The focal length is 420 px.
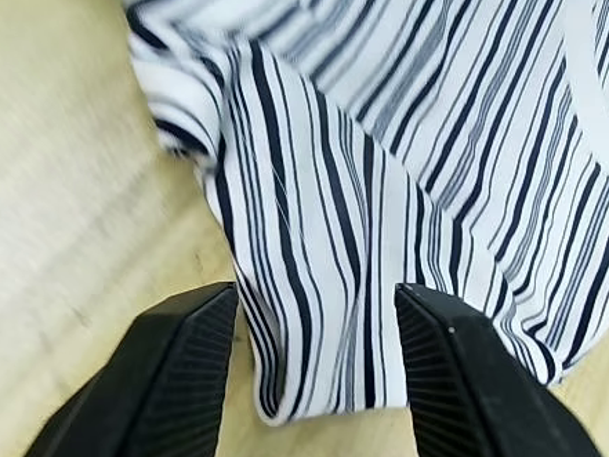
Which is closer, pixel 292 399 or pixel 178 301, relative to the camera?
pixel 178 301

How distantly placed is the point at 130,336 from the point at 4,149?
68 millimetres

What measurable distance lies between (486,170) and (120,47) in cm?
13.4

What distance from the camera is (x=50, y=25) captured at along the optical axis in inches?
4.62

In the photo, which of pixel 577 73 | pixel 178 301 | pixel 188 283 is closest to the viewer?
pixel 178 301

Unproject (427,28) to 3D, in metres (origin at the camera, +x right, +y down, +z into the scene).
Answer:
(0.048, -0.078, 0.171)

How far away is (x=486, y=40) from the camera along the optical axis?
7.21 inches

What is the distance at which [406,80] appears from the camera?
16.1cm

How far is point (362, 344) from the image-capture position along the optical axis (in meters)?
0.128

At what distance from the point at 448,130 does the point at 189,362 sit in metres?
0.136

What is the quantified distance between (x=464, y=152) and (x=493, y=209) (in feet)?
0.084

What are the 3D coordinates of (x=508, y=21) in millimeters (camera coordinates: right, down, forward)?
(91, -91, 191)

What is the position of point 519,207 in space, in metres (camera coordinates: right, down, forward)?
(0.090, -0.009, 0.172)

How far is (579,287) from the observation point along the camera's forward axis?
17.4 centimetres

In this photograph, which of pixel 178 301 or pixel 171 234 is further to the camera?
pixel 171 234

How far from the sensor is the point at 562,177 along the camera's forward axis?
7.29 inches

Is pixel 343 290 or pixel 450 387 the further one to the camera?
pixel 343 290

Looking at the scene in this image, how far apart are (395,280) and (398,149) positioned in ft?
0.158

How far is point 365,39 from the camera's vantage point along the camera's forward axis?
0.514 feet

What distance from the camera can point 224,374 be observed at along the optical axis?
0.307 feet

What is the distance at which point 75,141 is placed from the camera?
11.3 centimetres

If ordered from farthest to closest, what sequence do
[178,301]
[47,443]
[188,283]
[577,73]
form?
1. [577,73]
2. [188,283]
3. [178,301]
4. [47,443]

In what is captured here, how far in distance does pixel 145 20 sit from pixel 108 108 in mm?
28
